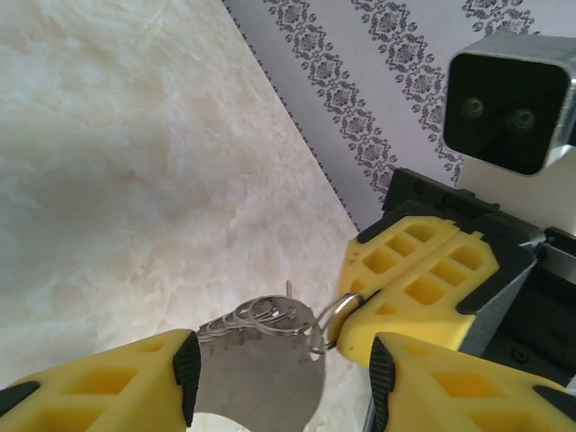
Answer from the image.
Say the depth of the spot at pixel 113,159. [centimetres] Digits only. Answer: 29.1
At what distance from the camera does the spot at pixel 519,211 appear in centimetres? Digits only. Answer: 15.5
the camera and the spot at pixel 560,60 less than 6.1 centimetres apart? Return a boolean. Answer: false
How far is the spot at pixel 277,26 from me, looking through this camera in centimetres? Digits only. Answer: 67.3
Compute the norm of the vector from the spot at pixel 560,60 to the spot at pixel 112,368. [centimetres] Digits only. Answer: 15.0
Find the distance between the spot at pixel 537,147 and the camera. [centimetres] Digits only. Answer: 12.4
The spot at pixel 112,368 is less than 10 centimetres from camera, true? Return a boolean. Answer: true
